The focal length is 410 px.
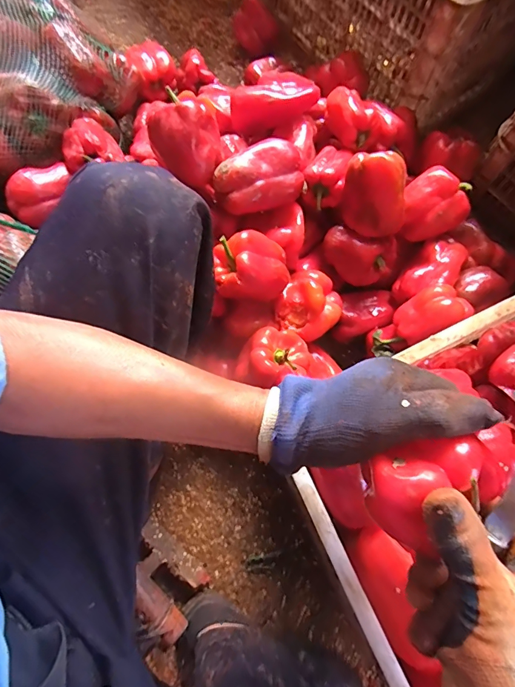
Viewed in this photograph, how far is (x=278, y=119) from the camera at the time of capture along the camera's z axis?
0.67 metres

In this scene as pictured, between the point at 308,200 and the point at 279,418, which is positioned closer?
the point at 279,418

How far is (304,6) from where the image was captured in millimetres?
831

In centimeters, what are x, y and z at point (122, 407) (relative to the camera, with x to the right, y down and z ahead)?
(-8.7, 4.1, 26.7)

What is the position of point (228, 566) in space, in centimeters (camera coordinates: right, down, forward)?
(-4.3, 33.3, 61.7)

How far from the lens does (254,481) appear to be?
25.39 inches

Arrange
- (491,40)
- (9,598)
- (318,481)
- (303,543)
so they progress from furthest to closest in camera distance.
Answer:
(491,40) > (303,543) > (318,481) > (9,598)

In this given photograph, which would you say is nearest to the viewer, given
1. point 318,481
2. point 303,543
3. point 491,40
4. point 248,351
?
point 318,481

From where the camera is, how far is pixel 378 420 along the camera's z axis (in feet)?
0.83

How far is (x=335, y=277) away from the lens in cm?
70.6

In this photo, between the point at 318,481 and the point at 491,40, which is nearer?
the point at 318,481

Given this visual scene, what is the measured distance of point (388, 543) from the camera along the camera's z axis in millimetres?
386

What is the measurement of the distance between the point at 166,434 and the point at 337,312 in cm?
39.1

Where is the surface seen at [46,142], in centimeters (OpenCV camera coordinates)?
(-34.4, -32.9, 67.4)

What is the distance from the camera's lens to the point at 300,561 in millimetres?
614

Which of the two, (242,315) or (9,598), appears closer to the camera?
(9,598)

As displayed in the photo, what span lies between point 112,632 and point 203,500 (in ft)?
1.01

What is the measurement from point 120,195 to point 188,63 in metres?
0.65

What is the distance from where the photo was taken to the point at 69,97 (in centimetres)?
68.9

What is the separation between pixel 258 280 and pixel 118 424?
318 millimetres

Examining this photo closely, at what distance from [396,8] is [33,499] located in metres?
0.85

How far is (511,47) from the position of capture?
76.0cm

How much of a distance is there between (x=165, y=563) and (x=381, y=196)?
59.6 cm
